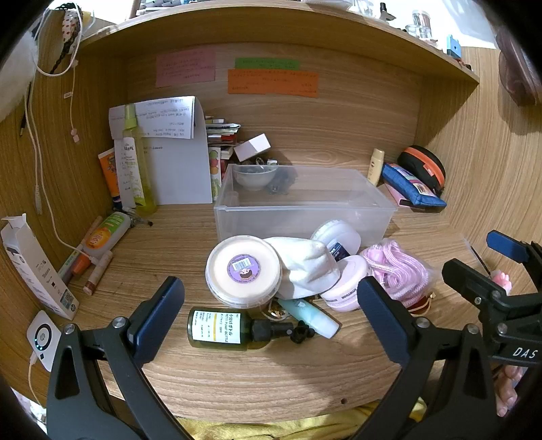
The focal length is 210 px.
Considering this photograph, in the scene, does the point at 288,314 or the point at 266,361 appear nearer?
the point at 266,361

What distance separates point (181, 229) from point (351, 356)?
12.14 inches

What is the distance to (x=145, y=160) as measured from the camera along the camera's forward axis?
0.32 m

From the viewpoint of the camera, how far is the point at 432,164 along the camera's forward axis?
366 millimetres

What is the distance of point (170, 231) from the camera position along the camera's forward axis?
0.32m

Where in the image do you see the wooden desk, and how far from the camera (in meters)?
[152,257], 0.268 meters

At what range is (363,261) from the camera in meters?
0.19

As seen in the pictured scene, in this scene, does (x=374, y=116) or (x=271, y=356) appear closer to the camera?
(x=271, y=356)

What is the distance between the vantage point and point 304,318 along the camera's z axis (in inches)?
7.47

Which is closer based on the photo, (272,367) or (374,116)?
(272,367)

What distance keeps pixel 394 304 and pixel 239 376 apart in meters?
0.15

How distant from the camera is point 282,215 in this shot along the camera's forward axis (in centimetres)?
25.4

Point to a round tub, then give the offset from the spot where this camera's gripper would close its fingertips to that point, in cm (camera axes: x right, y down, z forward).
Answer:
(243,267), offset (-2.4, 0.9, 4.7)

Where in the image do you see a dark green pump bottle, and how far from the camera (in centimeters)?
(224,328), 15.2 centimeters

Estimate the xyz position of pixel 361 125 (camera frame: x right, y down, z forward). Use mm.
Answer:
(234, -238, 460)

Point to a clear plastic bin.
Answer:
[305, 203]

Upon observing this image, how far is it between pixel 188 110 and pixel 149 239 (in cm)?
21.4

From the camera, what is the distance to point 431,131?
393mm

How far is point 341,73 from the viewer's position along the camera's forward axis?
1.261ft

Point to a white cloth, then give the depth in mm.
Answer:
(305, 264), 163 mm

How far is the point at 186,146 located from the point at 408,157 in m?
0.51

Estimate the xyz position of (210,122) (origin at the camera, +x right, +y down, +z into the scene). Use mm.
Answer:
(-126, -201, 389)

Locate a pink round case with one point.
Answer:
[346,288]
